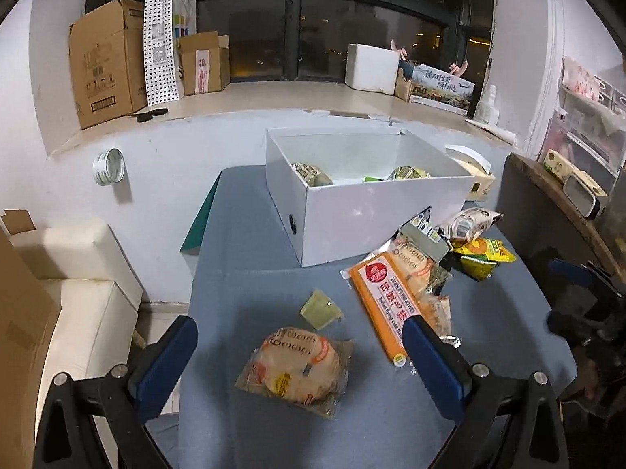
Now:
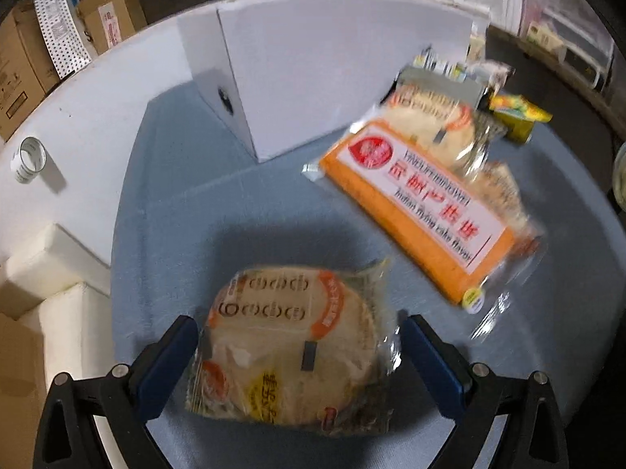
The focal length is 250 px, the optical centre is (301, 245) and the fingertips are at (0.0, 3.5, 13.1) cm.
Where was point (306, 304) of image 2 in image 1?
[311, 349]
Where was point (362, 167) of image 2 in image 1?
[368, 279]
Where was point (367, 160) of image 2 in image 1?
[372, 277]
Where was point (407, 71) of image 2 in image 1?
[406, 227]
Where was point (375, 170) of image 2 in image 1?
[374, 283]
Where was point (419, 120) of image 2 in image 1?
[402, 263]
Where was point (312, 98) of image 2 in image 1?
[351, 235]
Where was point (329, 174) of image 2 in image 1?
[352, 279]
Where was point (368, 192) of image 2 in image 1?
[367, 294]
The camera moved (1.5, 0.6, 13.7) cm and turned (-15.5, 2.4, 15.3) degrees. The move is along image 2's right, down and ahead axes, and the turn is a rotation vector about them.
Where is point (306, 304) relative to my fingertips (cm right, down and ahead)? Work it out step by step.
In image 1: (311, 349)
Lens distortion: too large to triangulate
Estimated depth ≈ 10.5 cm
Right of the camera = (x - centre x) · depth / focal length = (306 - 301) · 10.5 / 250 = 0.2 cm
Down from the camera = (y - centre y) · depth / focal length = (304 - 245) · 10.5 / 250 = 2.5 cm
Offset = (right, down, depth) - fingertips = (0.2, 2.5, 10.5) - (0.0, 3.5, 13.1) = (0.2, -1.0, -2.6) cm
If I closed now, would that point be between the fingertips? maybe
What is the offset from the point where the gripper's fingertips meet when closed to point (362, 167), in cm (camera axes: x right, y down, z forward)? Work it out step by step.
In image 1: (368, 279)
Lens distortion: too large to triangulate
Estimated depth ≈ 14.4 cm
Right of the camera ≈ 3.8 cm
Down from the camera ≈ -4.8 cm
Offset = (right, down, depth) - fingertips = (3.8, -4.8, 14.4) - (0.0, 3.5, 13.1) = (3.8, -8.3, 1.3) cm
If I closed now, would that point be between the fingertips? no
